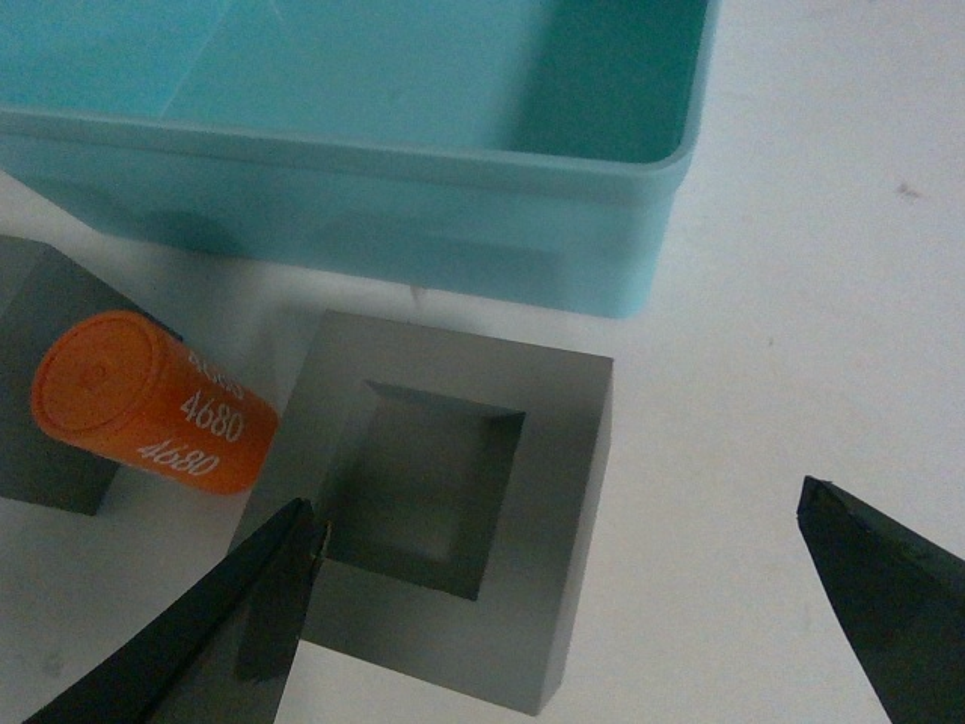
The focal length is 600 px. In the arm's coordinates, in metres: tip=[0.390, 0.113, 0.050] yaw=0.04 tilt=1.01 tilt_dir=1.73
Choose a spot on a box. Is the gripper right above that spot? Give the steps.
Box: pixel (447, 451)
Going straight down, the gripper lands at: (551, 558)
Gap right in the picture ≈ -0.029 m
Gap up in the picture ≈ 0.031 m
Picture right, in the arm's axes = (cos(yaw), sin(yaw)) = (cos(0.04), sin(0.04)) = (0.999, 0.040)
Picture up, in the arm's axes = (-sin(yaw), cos(yaw)) = (-0.040, 0.999)
Move = gap right × picture right + gap up × picture up = -0.029 × (0.999, 0.040) + 0.031 × (-0.040, 0.999) = (-0.030, 0.030) m
Goal = tip + move = (0.390, 0.113) + (-0.030, 0.030) = (0.360, 0.143) m
Length of the move = √((-0.030)² + 0.030²) = 0.042 m
Lined up (within 0.02 m)? 0.042 ≥ 0.02, so no
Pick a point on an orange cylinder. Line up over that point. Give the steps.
Orange cylinder: pixel (122, 392)
Going straight down, the gripper lands at: (551, 558)
Gap right in the picture ≈ -0.132 m
Gap up in the picture ≈ 0.051 m
Picture right, in the arm's axes = (cos(yaw), sin(yaw)) = (cos(0.04), sin(0.04)) = (0.999, 0.040)
Picture up, in the arm's axes = (-sin(yaw), cos(yaw)) = (-0.040, 0.999)
Move = gap right × picture right + gap up × picture up = -0.132 × (0.999, 0.040) + 0.051 × (-0.040, 0.999) = (-0.134, 0.046) m
Goal = tip + move = (0.390, 0.113) + (-0.134, 0.046) = (0.256, 0.159) m
Length of the move = √((-0.134)² + 0.046²) = 0.142 m
Lined up to begin with (within 0.02 m)? 0.142 ≥ 0.02, so no
